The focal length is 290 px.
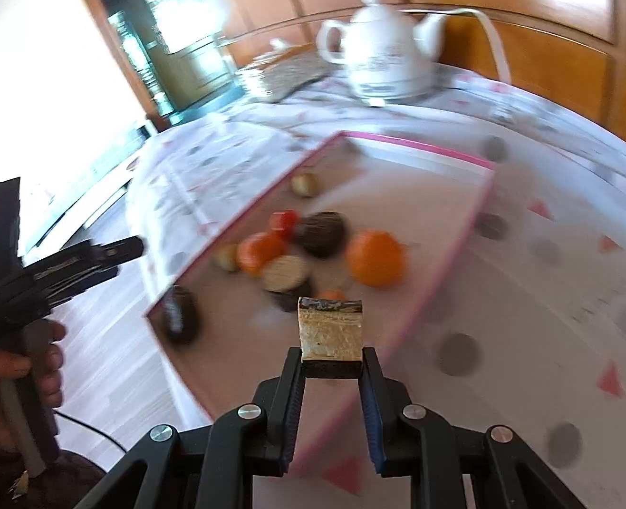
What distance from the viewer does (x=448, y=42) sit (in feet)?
1.25

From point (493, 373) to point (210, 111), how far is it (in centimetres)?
88.3

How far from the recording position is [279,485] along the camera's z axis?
0.14m

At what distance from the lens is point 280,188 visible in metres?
0.30

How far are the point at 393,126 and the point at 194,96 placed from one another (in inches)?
170.38

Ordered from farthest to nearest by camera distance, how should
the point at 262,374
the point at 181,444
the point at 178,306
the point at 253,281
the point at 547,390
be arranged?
1. the point at 253,281
2. the point at 178,306
3. the point at 262,374
4. the point at 547,390
5. the point at 181,444

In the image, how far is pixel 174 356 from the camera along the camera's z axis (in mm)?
212

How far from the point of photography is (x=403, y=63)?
14.14 inches

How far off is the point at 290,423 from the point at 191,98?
4.60m

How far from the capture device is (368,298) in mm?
209

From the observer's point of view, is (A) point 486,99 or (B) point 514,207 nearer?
(B) point 514,207

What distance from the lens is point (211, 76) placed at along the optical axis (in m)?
3.55

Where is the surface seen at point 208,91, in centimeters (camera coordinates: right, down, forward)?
(-155.9, -242.7, 366.2)

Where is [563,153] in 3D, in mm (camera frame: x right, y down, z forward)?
(272, -119, 219)

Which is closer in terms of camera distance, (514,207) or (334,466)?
(334,466)

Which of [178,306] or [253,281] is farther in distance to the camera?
[253,281]

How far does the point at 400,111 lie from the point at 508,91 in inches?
7.30

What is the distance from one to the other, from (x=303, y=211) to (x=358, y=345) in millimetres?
210

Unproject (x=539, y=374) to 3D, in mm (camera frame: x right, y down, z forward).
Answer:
(149, 76, 137)

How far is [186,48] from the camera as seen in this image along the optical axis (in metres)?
3.13

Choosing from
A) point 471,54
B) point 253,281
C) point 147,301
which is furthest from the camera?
point 147,301

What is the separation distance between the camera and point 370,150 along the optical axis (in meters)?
0.32

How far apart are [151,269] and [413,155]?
1.189 ft
